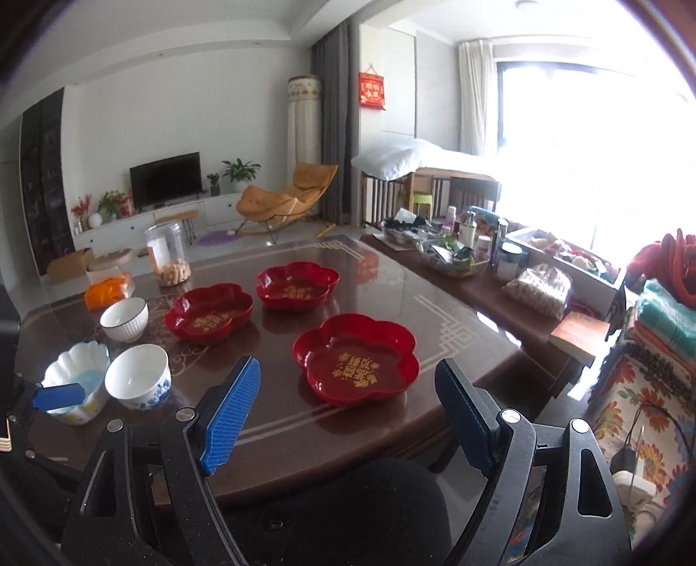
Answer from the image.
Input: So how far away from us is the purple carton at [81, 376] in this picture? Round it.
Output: not visible
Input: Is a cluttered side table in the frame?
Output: yep
